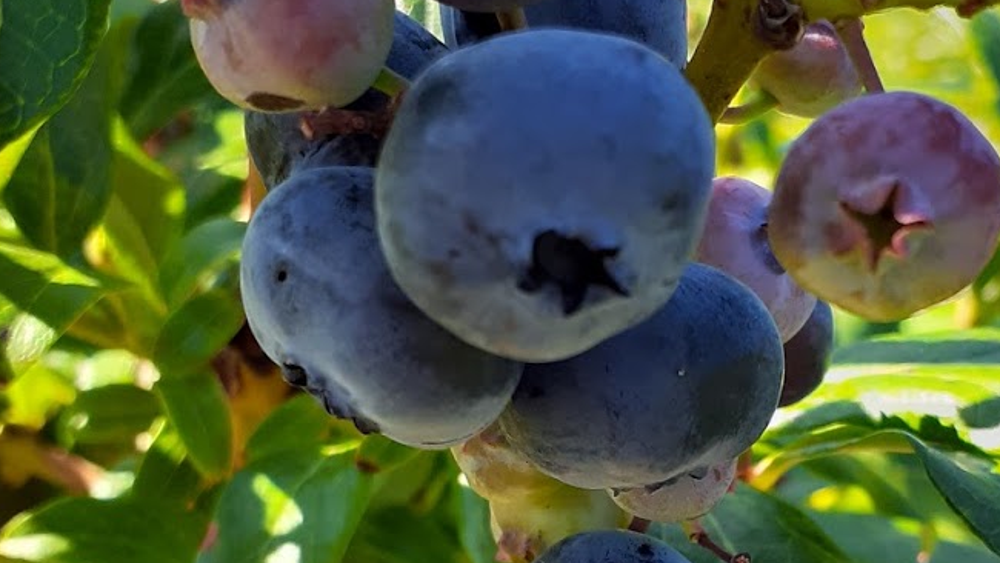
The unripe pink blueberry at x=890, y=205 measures 12 millimeters across.
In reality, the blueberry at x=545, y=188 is 17 millimeters wide.
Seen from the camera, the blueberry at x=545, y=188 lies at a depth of 106 millimeters.
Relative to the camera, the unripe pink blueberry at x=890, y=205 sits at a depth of 123 millimeters.
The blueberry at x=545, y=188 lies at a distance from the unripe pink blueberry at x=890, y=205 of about 25 millimeters.
